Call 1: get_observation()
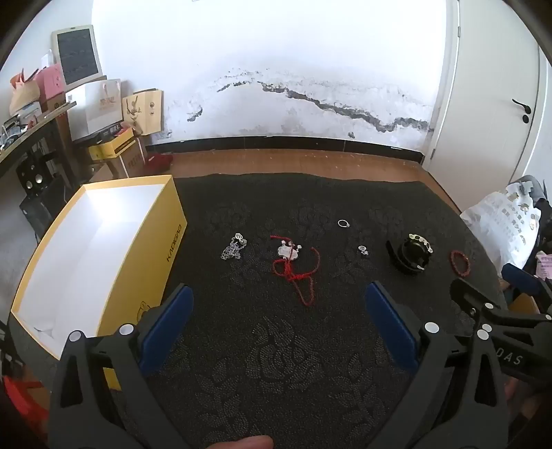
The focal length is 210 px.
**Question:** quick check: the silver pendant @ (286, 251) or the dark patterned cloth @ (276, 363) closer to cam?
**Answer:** the dark patterned cloth

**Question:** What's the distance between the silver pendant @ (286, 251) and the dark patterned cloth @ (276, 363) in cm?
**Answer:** 16.7 centimetres

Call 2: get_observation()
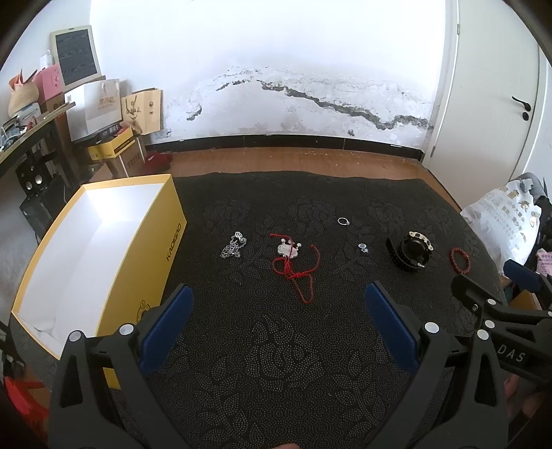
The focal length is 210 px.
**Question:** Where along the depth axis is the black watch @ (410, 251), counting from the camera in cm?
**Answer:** 30.3 centimetres

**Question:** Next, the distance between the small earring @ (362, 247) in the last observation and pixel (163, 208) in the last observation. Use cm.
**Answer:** 31.8 centimetres

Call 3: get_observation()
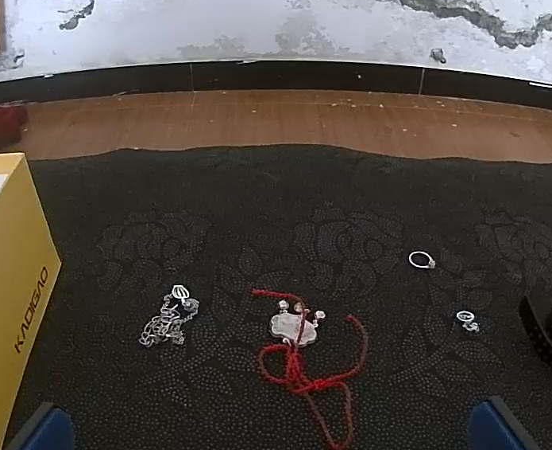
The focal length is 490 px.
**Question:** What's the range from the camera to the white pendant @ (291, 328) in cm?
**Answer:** 31.7 centimetres

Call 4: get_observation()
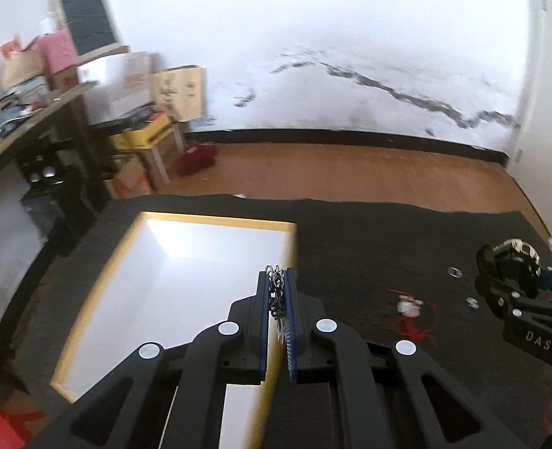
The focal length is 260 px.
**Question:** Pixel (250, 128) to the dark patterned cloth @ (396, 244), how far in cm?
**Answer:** 137.3 centimetres

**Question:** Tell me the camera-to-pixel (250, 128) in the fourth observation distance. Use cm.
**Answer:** 156.3 centimetres

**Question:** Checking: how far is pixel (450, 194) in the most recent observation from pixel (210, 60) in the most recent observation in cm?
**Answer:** 159.7 centimetres

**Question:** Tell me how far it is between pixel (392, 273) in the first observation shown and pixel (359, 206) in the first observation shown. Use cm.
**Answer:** 16.5 centimetres

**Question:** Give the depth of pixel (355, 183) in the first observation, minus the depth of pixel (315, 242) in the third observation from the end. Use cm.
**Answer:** 14.0 centimetres

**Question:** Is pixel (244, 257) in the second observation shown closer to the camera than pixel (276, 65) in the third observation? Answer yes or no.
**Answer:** yes

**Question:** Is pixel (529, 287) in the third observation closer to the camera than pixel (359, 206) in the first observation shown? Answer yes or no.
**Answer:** yes

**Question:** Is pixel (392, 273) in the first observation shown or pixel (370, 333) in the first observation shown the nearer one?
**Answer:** pixel (370, 333) in the first observation shown

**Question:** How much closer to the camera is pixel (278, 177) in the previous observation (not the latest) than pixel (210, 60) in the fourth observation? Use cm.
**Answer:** 79.9 centimetres

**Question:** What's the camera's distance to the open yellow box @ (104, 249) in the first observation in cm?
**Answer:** 30.7 centimetres

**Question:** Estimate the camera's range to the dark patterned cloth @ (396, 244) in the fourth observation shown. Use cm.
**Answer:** 41.9 centimetres

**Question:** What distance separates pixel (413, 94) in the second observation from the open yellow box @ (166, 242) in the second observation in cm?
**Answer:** 187.8 centimetres

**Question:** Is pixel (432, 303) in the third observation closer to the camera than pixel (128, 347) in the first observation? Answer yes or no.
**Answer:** no

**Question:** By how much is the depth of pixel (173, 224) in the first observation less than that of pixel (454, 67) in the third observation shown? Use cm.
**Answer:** 126.3 centimetres

